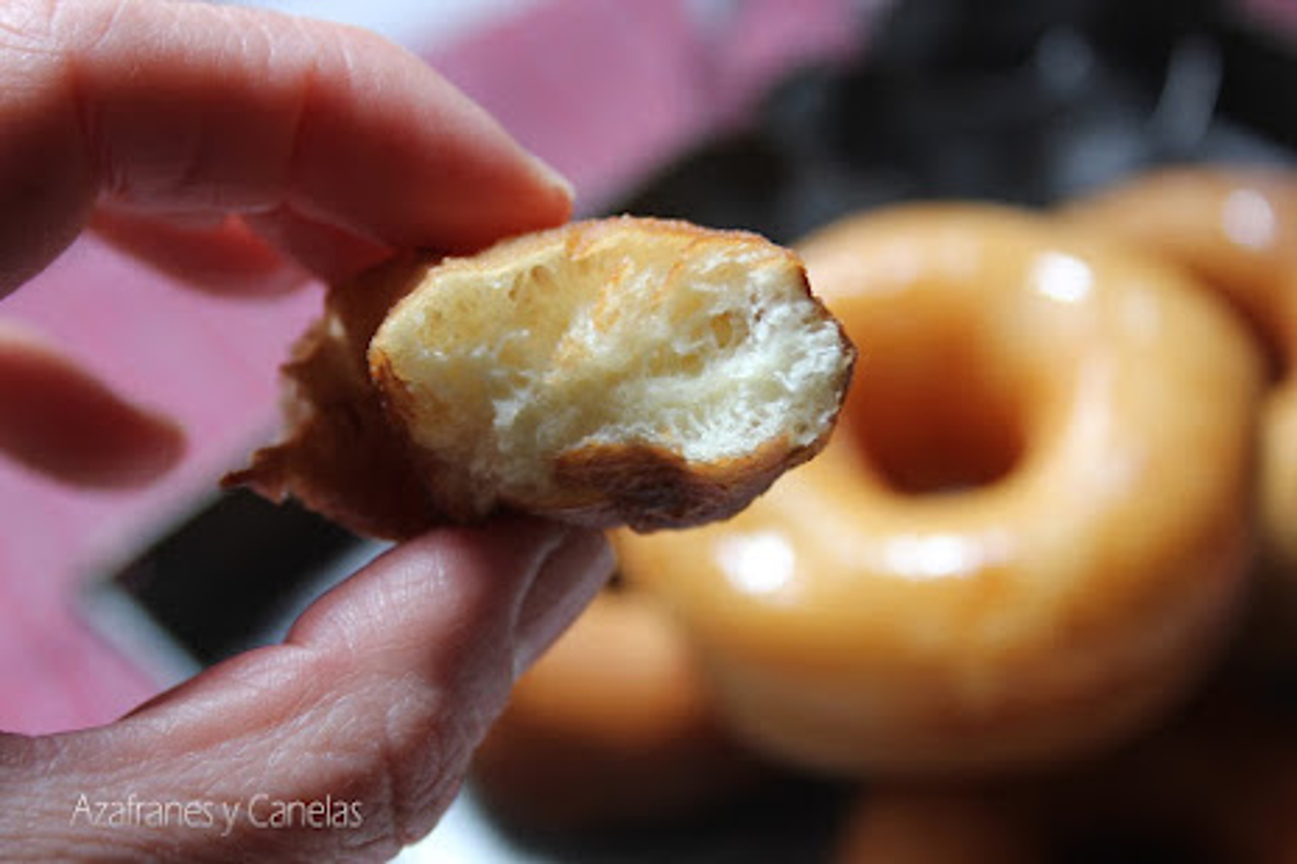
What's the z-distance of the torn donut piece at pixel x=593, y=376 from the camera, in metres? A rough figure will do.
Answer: ~0.16 m.
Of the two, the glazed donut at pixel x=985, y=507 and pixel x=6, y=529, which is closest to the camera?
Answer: The glazed donut at pixel x=985, y=507.
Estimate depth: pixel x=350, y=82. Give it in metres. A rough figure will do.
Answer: ~0.19 m.
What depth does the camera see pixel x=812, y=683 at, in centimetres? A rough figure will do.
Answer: ~24 cm.
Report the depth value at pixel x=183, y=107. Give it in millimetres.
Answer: ~181 mm.
